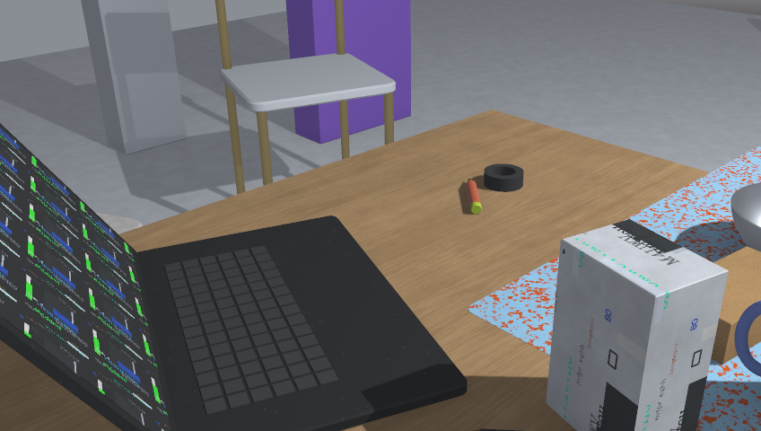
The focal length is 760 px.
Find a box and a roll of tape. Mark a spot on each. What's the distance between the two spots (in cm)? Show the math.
Box: at (632, 330), depth: about 51.7 cm
Roll of tape: at (503, 177), depth: about 101.2 cm
Difference in the image plane: about 12.9 cm
Depth difference = 101.2 - 51.7 = 49.5 cm
Total distance = sqrt(difference in the image plane^2 + depth difference^2) = sqrt(12.9^2 + 49.5^2) = 51.2 cm
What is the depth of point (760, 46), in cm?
433.7
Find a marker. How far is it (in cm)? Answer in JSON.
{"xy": [473, 197], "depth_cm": 97.0}
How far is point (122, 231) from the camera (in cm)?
137.5
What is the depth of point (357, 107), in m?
3.131
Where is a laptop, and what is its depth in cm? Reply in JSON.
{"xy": [207, 319], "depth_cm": 73.3}
